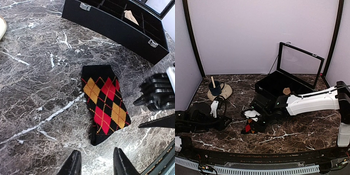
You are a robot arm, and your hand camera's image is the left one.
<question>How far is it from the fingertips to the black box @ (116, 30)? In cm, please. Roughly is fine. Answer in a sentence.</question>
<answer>Distance from the claw tips to the black box @ (116, 30) is estimated at 33 cm.</answer>
